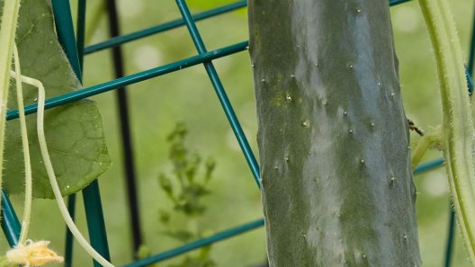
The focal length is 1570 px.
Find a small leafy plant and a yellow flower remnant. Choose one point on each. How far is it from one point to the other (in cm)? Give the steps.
Small leafy plant: at (195, 264), depth: about 82.9 cm
Yellow flower remnant: at (32, 254), depth: about 49.9 cm
Difference in the image plane: about 2.2 cm
Depth difference = 82.9 - 49.9 = 33.0 cm
Total distance = sqrt(difference in the image plane^2 + depth difference^2) = sqrt(2.2^2 + 33.0^2) = 33.1 cm
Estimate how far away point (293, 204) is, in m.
0.52
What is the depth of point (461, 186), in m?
0.54
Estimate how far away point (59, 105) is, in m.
0.57
